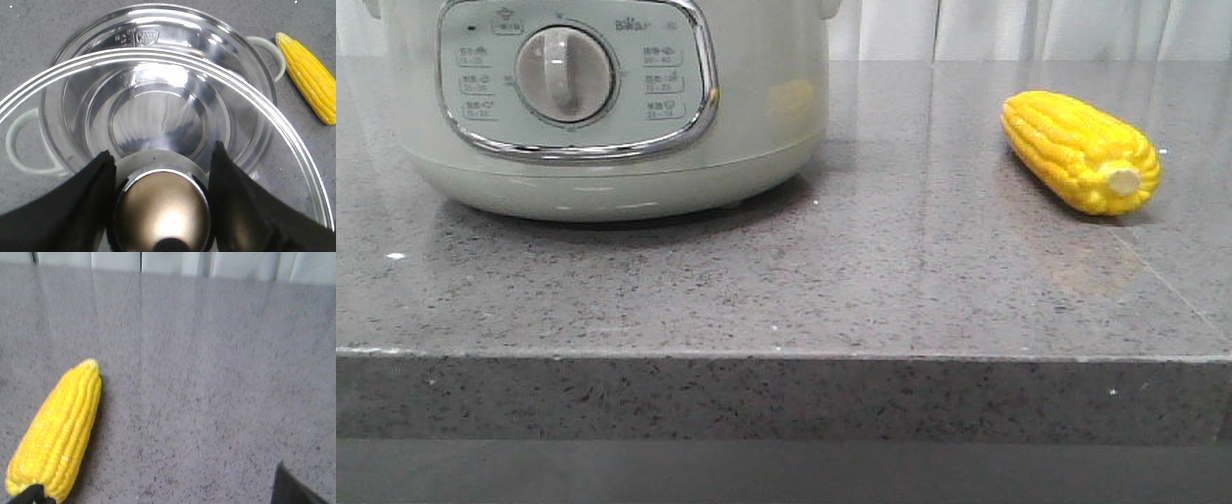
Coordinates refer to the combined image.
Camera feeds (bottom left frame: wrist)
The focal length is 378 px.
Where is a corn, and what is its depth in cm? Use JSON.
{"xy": [60, 432], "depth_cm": 30.3}
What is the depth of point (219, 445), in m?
0.362
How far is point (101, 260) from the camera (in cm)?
69.5
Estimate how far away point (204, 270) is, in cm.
68.9
